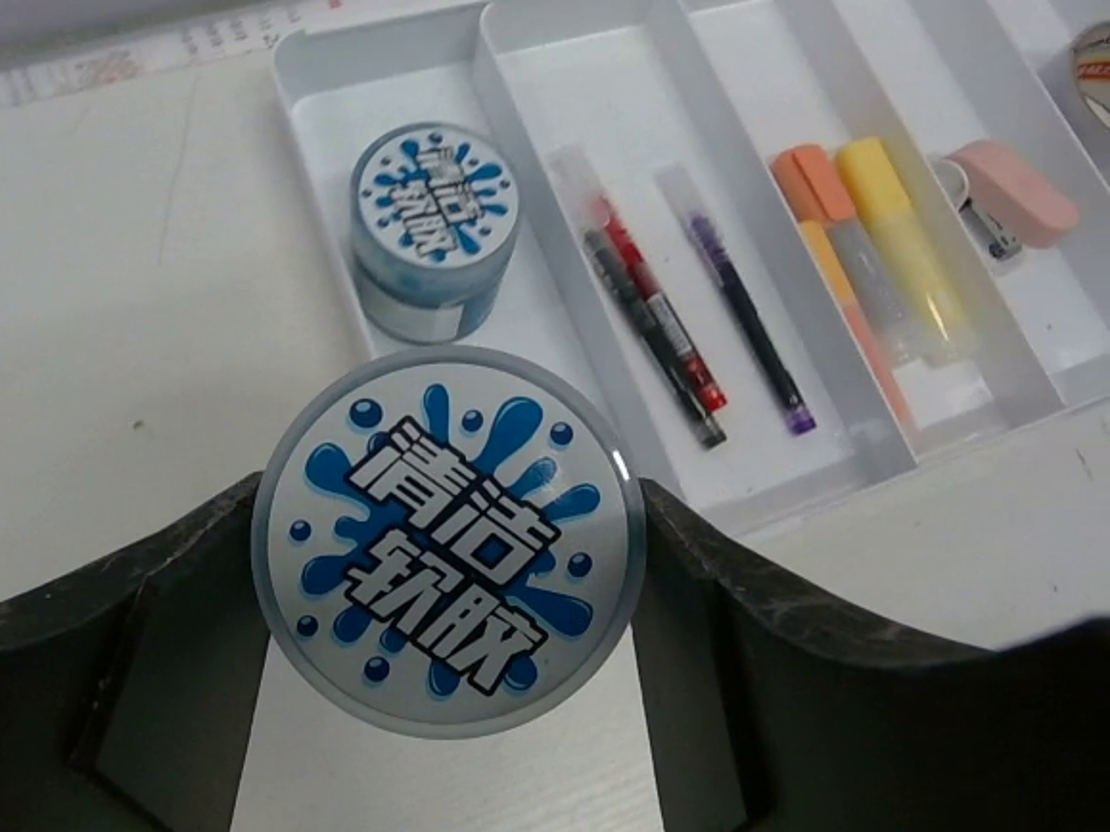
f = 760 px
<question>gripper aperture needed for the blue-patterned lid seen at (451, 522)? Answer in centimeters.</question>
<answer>6.1 centimeters</answer>
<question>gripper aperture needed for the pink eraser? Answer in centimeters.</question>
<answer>2.7 centimeters</answer>
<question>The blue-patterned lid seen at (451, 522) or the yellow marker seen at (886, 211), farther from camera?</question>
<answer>The yellow marker</answer>
